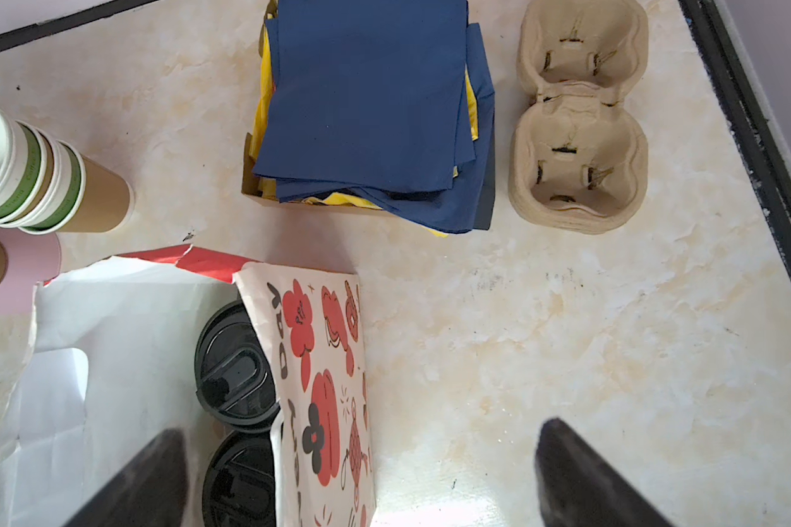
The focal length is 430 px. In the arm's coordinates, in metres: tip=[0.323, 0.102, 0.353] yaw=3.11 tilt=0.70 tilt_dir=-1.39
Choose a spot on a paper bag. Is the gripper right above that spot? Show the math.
Paper bag: pixel (325, 354)
Where the gripper would land: (419, 333)
Error right in the image: about -0.052 m
Error up in the image: about -0.001 m
Image right, in the arm's axes = (cos(yaw), sin(yaw)) = (cos(3.11), sin(3.11)) = (-1.000, 0.032)
Image up, in the arm's axes = (-sin(yaw), cos(yaw)) = (-0.032, -1.000)
Move = error right * image right + error up * image up = -0.052 * (-1.000, 0.032) + (-0.001) * (-0.032, -1.000) = (0.052, -0.001) m
Goal = tip + move = (0.323, 0.102) + (0.052, -0.001) = (0.375, 0.101) m
Distance to move = sqrt(0.052^2 + (-0.001)^2) = 0.052 m
Lined up (within 0.02 m)? 0.052 >= 0.02, so no
